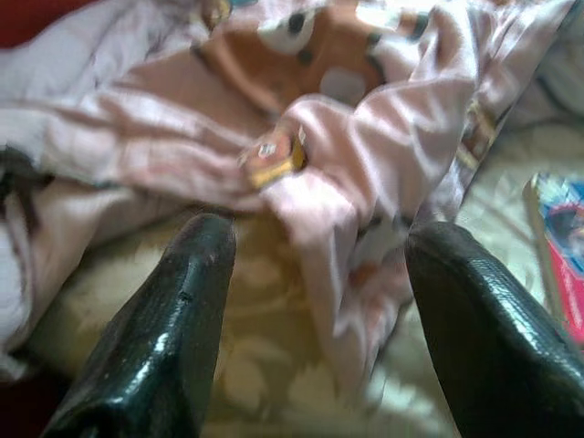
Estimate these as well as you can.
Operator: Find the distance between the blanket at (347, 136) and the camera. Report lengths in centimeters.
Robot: 24.9 cm.
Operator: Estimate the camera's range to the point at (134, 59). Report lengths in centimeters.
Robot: 45.8 cm.
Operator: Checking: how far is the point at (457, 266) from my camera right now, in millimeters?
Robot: 73 mm.
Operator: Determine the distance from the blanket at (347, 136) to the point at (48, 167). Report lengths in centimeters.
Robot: 23.1 cm.
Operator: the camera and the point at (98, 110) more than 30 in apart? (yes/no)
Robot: No.
